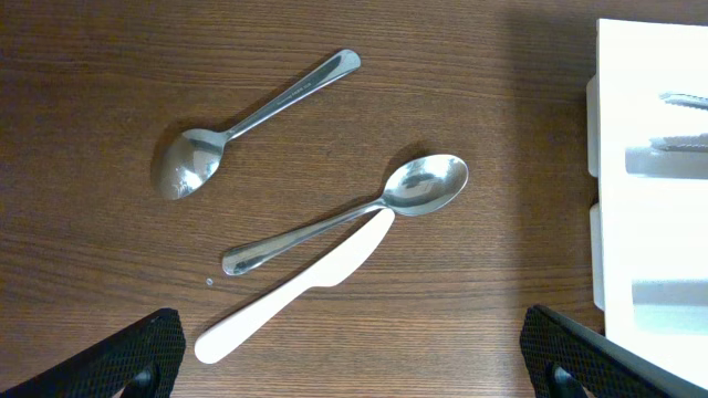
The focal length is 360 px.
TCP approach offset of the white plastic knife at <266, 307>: 0.132 m
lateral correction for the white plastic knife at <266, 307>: left
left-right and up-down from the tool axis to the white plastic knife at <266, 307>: left: 0.066 m, down: 0.117 m
